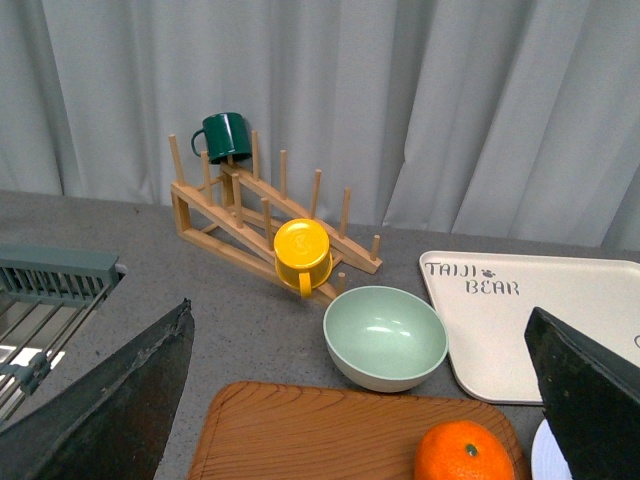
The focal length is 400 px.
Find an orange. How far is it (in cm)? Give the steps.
Position in the image: (458, 449)
Opposite edges: (417, 450), (505, 450)
Size in the image = 505 - 417 = 88 px
Real size ≈ 6.8 cm
Distance from the camera = focal length × real size / size in the image = 400 × 6.8 / 88 = 30.9 cm
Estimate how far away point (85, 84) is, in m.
0.625
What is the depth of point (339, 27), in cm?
55.7
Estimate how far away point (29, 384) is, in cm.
45.7
